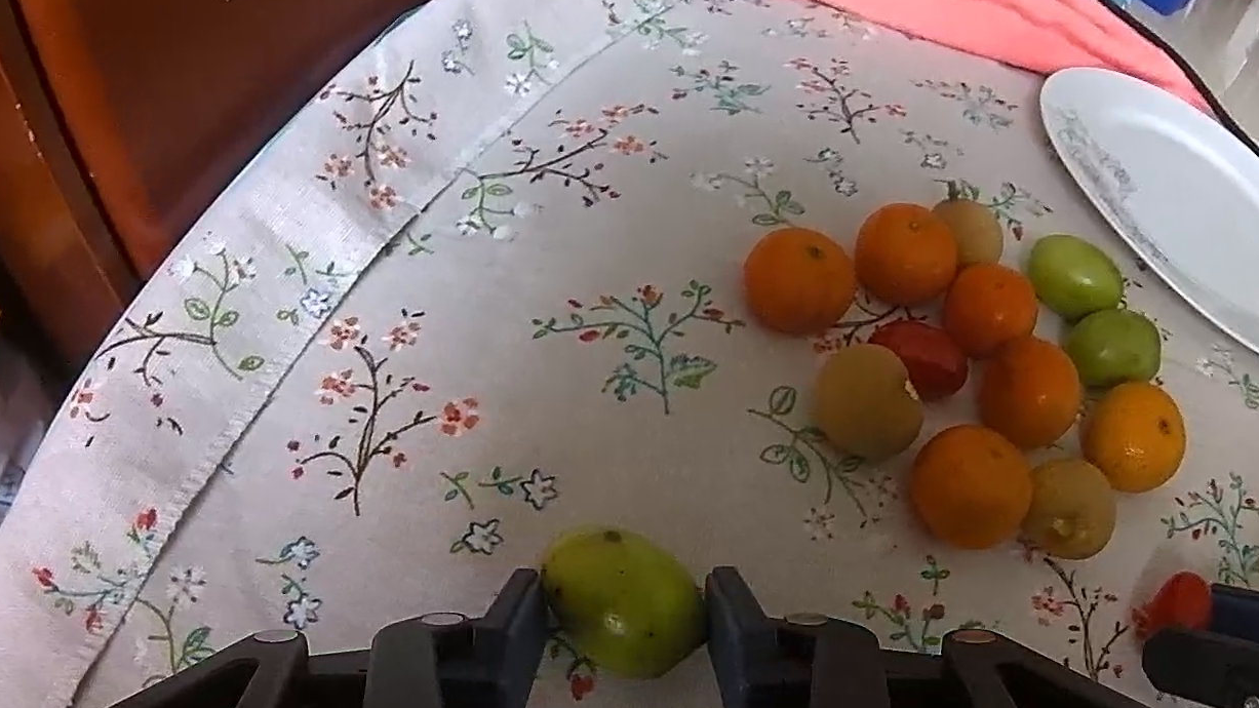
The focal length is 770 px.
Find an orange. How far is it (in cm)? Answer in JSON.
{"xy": [969, 478], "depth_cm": 17.7}
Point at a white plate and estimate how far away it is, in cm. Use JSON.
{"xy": [1174, 182], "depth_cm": 30.3}
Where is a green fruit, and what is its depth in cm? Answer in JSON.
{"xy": [627, 602], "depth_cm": 13.9}
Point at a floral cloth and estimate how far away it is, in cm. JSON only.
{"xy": [462, 325], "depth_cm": 21.6}
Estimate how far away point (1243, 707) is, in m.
0.128
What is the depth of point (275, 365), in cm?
20.0
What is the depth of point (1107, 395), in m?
0.200
